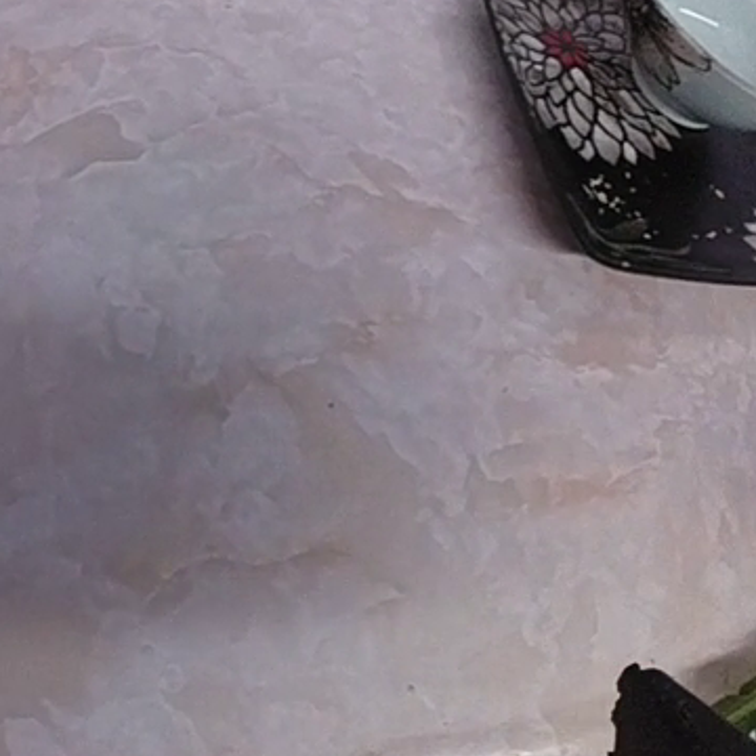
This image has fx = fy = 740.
Reading the photo left to right like a line of English text, do you come to the dark patterned plate at x=664, y=200 after or before the photo's centre?
After
For someone being photographed and looking back at this camera, is the dark patterned plate at x=664, y=200 on their right or left?
Left
